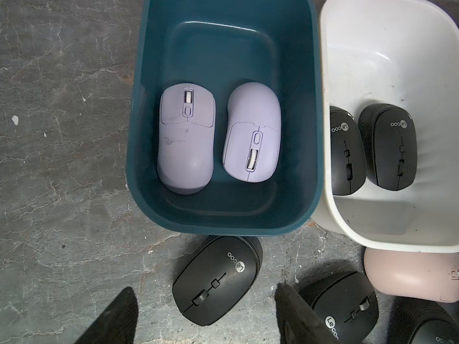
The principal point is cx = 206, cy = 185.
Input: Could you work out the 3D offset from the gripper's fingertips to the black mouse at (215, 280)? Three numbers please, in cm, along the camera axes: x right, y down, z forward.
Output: (0.7, 3.6, 10.5)
